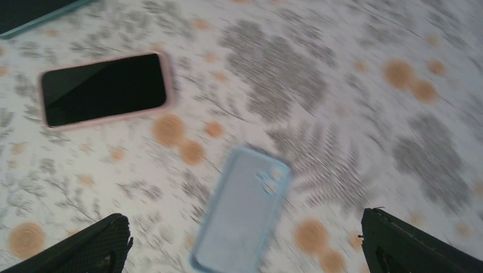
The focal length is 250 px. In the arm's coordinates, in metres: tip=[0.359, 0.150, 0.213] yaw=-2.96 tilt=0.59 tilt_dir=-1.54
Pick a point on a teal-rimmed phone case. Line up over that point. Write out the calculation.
Teal-rimmed phone case: pixel (20, 30)
Spot straight below the gripper: (233, 189)
Error right in the image ≈ -0.265 m
Error up in the image ≈ 0.196 m
Image right, in the arm's axes = (cos(yaw), sin(yaw)) = (cos(-2.96), sin(-2.96)) = (-0.984, -0.181)
Image up, in the arm's axes = (-sin(yaw), cos(yaw)) = (0.181, -0.984)
Move = error right * image right + error up * image up = -0.265 * (-0.984, -0.181) + 0.196 * (0.181, -0.984) = (0.296, -0.145) m
Goal = tip + move = (0.359, 0.150) + (0.296, -0.145) = (0.655, 0.005) m
Length of the move = sqrt(0.296^2 + (-0.145)^2) = 0.330 m
Lined up before the move (within 0.02 m)? 0.330 >= 0.02, so no
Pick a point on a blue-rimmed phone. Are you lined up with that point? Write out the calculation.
Blue-rimmed phone: pixel (24, 13)
Spot straight below the gripper: (233, 189)
Error right in the image ≈ -0.258 m
Error up in the image ≈ 0.215 m
Image right, in the arm's axes = (cos(yaw), sin(yaw)) = (cos(-2.96), sin(-2.96)) = (-0.984, -0.181)
Image up, in the arm's axes = (-sin(yaw), cos(yaw)) = (0.181, -0.984)
Move = error right * image right + error up * image up = -0.258 * (-0.984, -0.181) + 0.215 * (0.181, -0.984) = (0.293, -0.165) m
Goal = tip + move = (0.359, 0.150) + (0.293, -0.165) = (0.652, -0.015) m
Length of the move = sqrt(0.293^2 + (-0.165)^2) = 0.336 m
Lined up (within 0.02 m)? 0.336 >= 0.02, so no
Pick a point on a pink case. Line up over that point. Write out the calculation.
Pink case: pixel (141, 113)
Spot straight below the gripper: (233, 189)
Error right in the image ≈ -0.110 m
Error up in the image ≈ 0.091 m
Image right, in the arm's axes = (cos(yaw), sin(yaw)) = (cos(-2.96), sin(-2.96)) = (-0.984, -0.181)
Image up, in the arm's axes = (-sin(yaw), cos(yaw)) = (0.181, -0.984)
Move = error right * image right + error up * image up = -0.110 * (-0.984, -0.181) + 0.091 * (0.181, -0.984) = (0.125, -0.070) m
Goal = tip + move = (0.359, 0.150) + (0.125, -0.070) = (0.484, 0.080) m
Length of the move = sqrt(0.125^2 + (-0.070)^2) = 0.143 m
Lined up before the move (within 0.02 m)? 0.143 >= 0.02, so no
